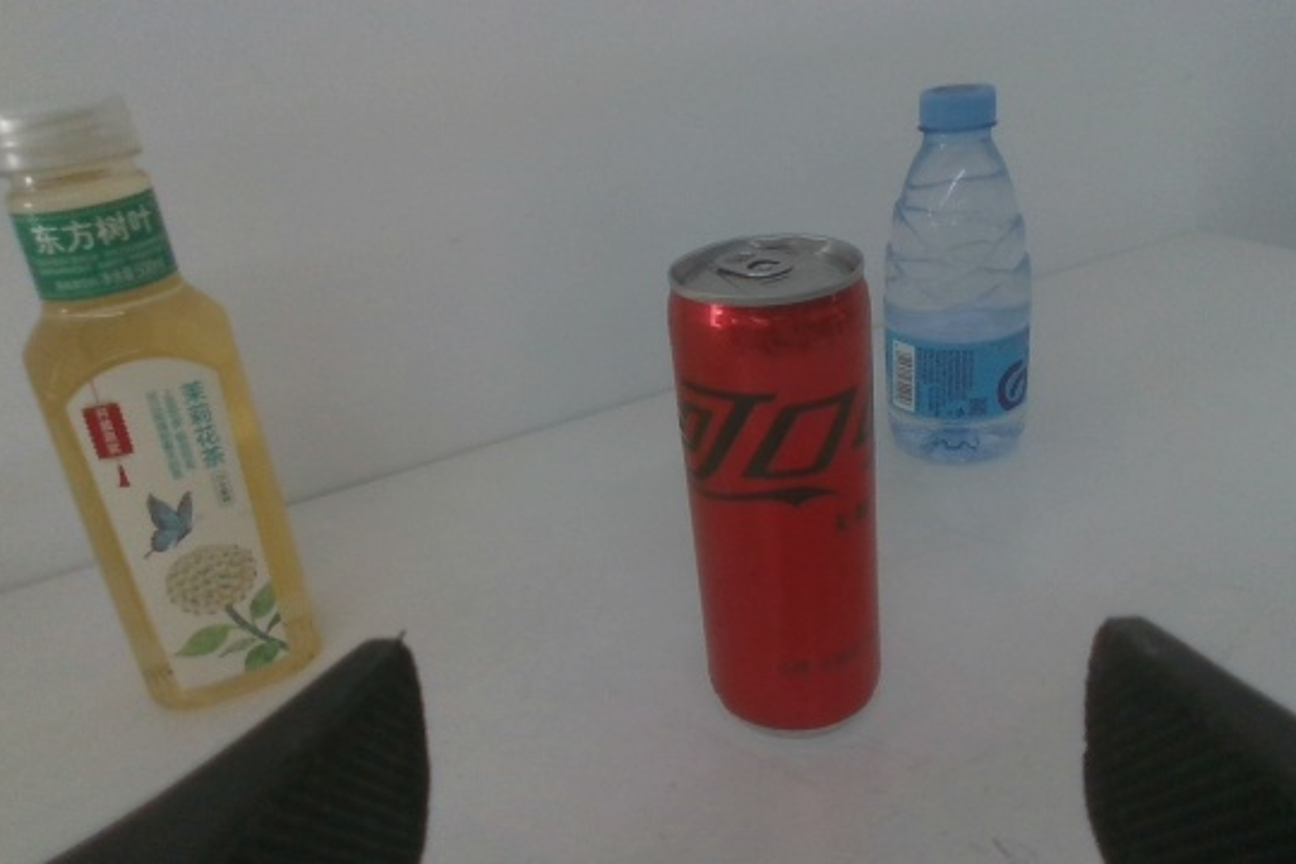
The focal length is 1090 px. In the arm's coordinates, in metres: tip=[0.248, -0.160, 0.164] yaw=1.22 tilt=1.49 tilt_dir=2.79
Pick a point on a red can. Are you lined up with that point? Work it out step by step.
Red can: at (771, 296)
Spot straight below the gripper: below the image
Error right in the image: about 0.010 m
Error up in the image: about 0.168 m
Image right, in the arm's axes = (cos(yaw), sin(yaw)) = (cos(1.22), sin(1.22)) = (0.344, 0.939)
Image up, in the arm's axes = (-sin(yaw), cos(yaw)) = (-0.939, 0.344)
Move = error right * image right + error up * image up = 0.010 * (0.344, 0.939) + 0.168 * (-0.939, 0.344) = (-0.154, 0.067) m
Target = tip + move = (0.248, -0.160) + (-0.154, 0.067) = (0.094, -0.093) m
Length of the move = sqrt((-0.154)^2 + 0.067^2) = 0.168 m
Lined up (within 0.02 m)? 0.168 >= 0.02, so no
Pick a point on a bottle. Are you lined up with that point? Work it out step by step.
Bottle: at (130, 358)
Spot straight below the gripper: below the image
Error right in the image: about -0.184 m
Error up in the image: about 0.218 m
Image right, in the arm's axes = (cos(yaw), sin(yaw)) = (cos(1.22), sin(1.22)) = (0.344, 0.939)
Image up, in the arm's axes = (-sin(yaw), cos(yaw)) = (-0.939, 0.344)
Move = error right * image right + error up * image up = -0.184 * (0.344, 0.939) + 0.218 * (-0.939, 0.344) = (-0.268, -0.098) m
Target = tip + move = (0.248, -0.160) + (-0.268, -0.098) = (-0.020, -0.258) m
Length of the move = sqrt((-0.268)^2 + (-0.098)^2) = 0.285 m
Lined up (within 0.02 m)? 0.285 >= 0.02, so no
